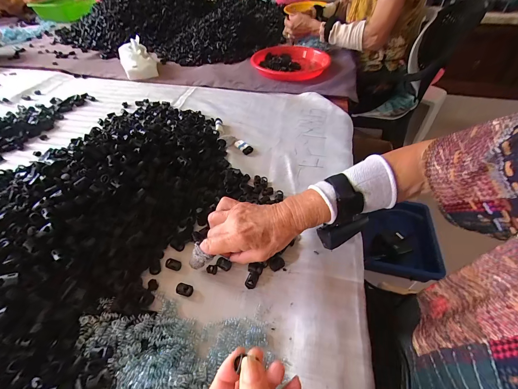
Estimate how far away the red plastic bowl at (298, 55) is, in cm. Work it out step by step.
Endpoints: (250, 63), (331, 63)
Physical span ≈ 24.0 cm
Span in the image = 331 - 250 = 81 px
Focal length ≈ 250 px
Distance from the camera = focal length · physical span / span in the image = 250 · 24.0 / 81 = 74.1 cm
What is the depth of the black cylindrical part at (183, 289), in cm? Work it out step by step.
Endpoints: (176, 287), (193, 292)
Physical span ≈ 2.3 cm
Span in the image = √((193 - 176)² + (292 - 287)²) = 18 px
Distance from the camera = focal length · physical span / span in the image = 250 · 2.3 / 18 = 31.9 cm
